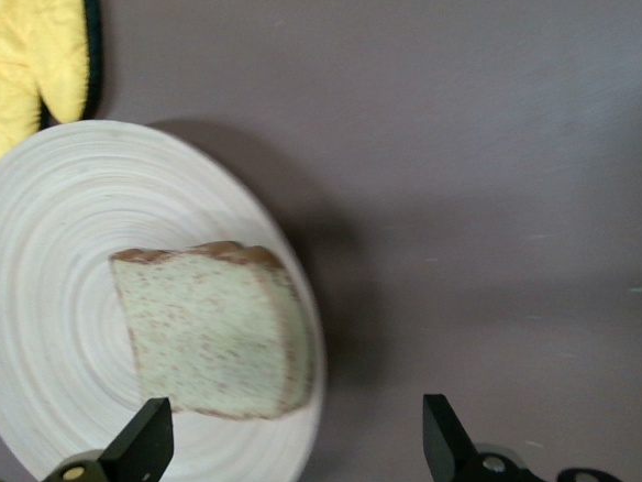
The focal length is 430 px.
Query: Quick one: depth of the spot at pixel 442,212?
a. 51.8 cm b. 222.6 cm c. 107.3 cm d. 25.0 cm
Result: d. 25.0 cm
Query: Quick one: depth of the spot at pixel 356,145?
a. 15.3 cm b. 26.0 cm c. 9.0 cm d. 5.3 cm
Result: b. 26.0 cm
Query: Quick one: depth of the spot at pixel 228,41?
a. 27.6 cm b. 59.4 cm
Result: a. 27.6 cm
Query: Quick one: depth of the plate at pixel 59,225?
a. 19.8 cm b. 8.0 cm c. 12.6 cm d. 31.2 cm
Result: d. 31.2 cm
Query: Quick one: depth of the toast at pixel 208,329?
a. 26.6 cm b. 54.9 cm
Result: a. 26.6 cm
Query: Quick one: depth of the spot at pixel 607,440?
a. 50.6 cm b. 16.4 cm c. 34.7 cm d. 23.8 cm
Result: d. 23.8 cm
Query: Which one's nearer, the spot at pixel 451,29 or the spot at pixel 362,427?
a. the spot at pixel 362,427 b. the spot at pixel 451,29
Result: b. the spot at pixel 451,29
Query: Tell me the distance between the camera and the spot at pixel 222,233.
a. 9.5 cm b. 19.0 cm c. 26.7 cm d. 13.5 cm
Result: c. 26.7 cm
